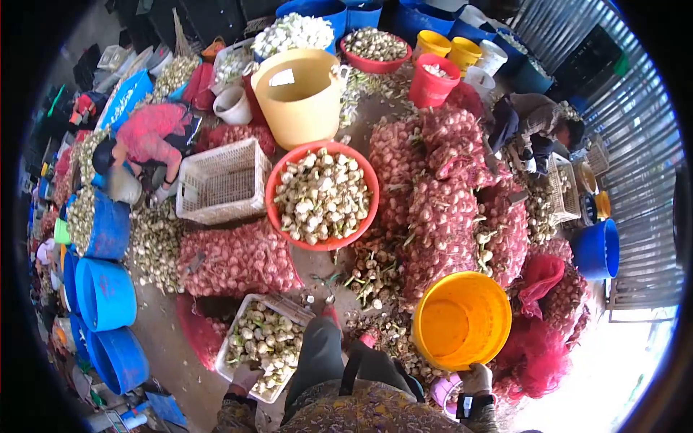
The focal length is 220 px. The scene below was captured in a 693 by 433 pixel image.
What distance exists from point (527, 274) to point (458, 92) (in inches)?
53.03

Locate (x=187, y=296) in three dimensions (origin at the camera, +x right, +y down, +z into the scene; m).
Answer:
(-1.030, 0.482, 1.026)

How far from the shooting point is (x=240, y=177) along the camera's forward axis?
1.23 m

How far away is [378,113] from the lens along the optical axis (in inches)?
54.41

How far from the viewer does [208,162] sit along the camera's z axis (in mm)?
1038

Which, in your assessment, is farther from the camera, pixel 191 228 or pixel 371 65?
pixel 371 65

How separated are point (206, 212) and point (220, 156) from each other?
31.5cm

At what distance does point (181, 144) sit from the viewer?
1048mm

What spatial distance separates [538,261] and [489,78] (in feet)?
4.83

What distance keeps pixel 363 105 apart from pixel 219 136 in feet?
3.29

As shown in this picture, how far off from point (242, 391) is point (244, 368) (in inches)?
3.27

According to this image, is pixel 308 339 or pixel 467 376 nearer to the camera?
pixel 467 376

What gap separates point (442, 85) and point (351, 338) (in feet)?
5.29

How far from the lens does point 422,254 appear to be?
36.36 inches

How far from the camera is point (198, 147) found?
126.0 cm

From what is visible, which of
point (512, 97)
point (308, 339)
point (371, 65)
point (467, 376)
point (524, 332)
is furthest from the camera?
point (371, 65)

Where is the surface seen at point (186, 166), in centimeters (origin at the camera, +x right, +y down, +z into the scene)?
(-95.5, -29.8, 97.9)

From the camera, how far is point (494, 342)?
0.49 m

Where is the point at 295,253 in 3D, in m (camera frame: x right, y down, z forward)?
(-0.319, 0.190, 1.183)

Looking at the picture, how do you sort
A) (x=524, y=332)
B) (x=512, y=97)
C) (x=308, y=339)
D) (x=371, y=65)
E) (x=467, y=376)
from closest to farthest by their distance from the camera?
(x=467, y=376) → (x=308, y=339) → (x=524, y=332) → (x=512, y=97) → (x=371, y=65)

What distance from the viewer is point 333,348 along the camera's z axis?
23.13 inches

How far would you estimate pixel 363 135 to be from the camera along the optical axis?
1.33m
